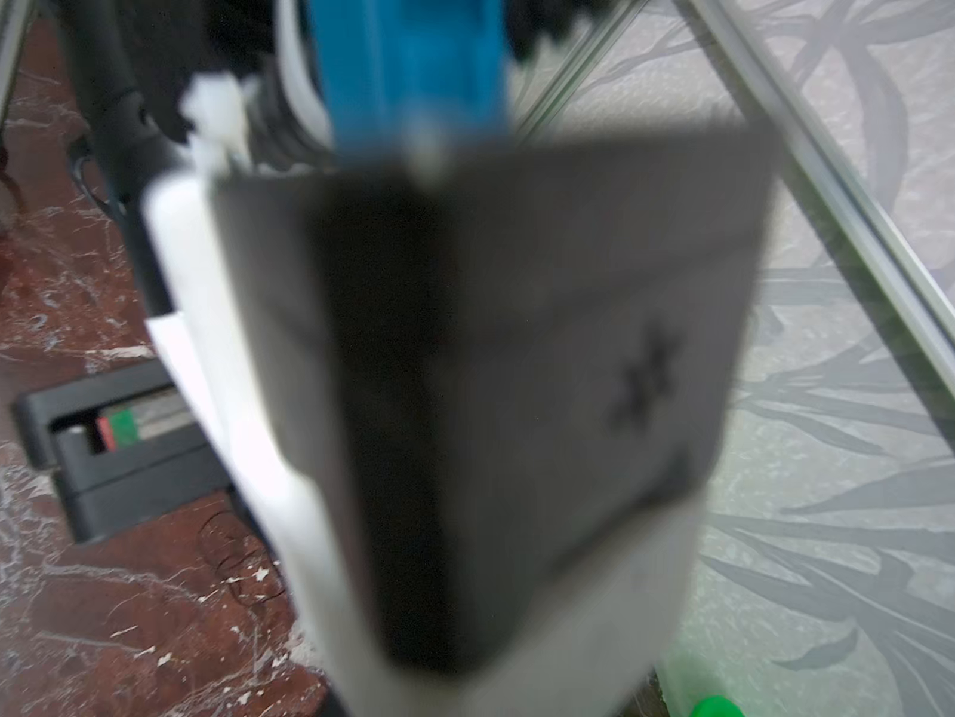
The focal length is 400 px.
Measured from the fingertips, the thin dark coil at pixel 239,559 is 32.5 centimetres away.
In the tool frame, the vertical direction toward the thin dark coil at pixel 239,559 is down.
